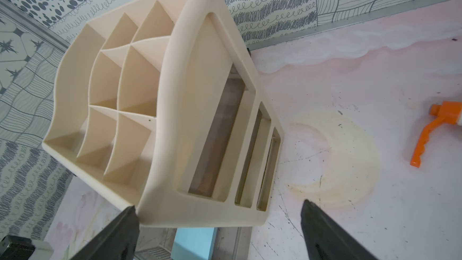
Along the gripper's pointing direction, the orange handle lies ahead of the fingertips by 13.9cm.
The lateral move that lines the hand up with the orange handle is 27.3cm to the right.
